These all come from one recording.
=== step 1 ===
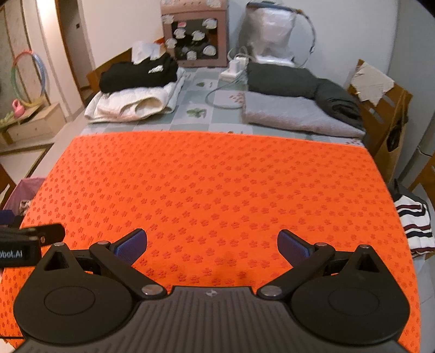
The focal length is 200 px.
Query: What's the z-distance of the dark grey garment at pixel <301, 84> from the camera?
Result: 47.6 cm, roughly.
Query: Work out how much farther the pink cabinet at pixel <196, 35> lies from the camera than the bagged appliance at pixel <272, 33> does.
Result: 14.2 cm behind.
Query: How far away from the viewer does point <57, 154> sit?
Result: 179.2 cm from the camera.
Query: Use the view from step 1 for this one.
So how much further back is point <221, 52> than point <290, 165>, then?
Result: Something like 36.2 cm.
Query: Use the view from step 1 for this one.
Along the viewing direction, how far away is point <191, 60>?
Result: That's 77.4 cm.
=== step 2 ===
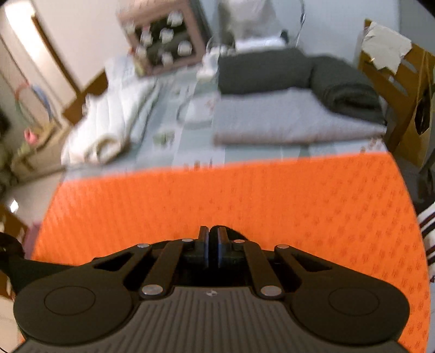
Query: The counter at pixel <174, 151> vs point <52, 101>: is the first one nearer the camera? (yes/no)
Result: yes
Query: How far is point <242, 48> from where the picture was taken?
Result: Roughly 47.5 cm from the viewpoint.
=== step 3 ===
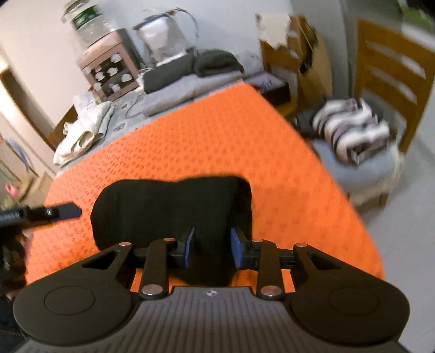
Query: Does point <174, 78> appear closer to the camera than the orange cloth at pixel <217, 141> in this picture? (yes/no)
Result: no
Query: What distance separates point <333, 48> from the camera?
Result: It's roughly 81.2 cm from the lens.
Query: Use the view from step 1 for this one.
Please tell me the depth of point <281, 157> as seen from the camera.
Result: That's 38.9 cm.
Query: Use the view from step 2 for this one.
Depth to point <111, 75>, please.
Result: Maybe 68.7 cm.
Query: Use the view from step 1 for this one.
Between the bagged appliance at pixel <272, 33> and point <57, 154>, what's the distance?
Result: approx 234.5 cm
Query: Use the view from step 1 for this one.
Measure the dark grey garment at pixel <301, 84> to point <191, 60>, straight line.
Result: roughly 53.1 cm
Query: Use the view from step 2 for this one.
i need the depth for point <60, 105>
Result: About 206.8 cm from the camera.
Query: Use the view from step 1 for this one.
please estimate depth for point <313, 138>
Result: The depth is 42.8 cm.
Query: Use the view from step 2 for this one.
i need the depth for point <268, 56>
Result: Estimated at 36.2 cm.
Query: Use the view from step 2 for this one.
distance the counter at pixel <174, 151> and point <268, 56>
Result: The distance is about 29.1 cm.
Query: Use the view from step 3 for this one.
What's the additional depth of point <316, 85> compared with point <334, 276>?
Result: Depth difference is 68.6 cm.
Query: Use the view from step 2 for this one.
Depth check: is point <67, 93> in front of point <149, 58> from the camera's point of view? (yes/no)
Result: no
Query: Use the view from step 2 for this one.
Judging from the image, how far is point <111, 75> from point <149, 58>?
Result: They're about 18.3 cm apart.
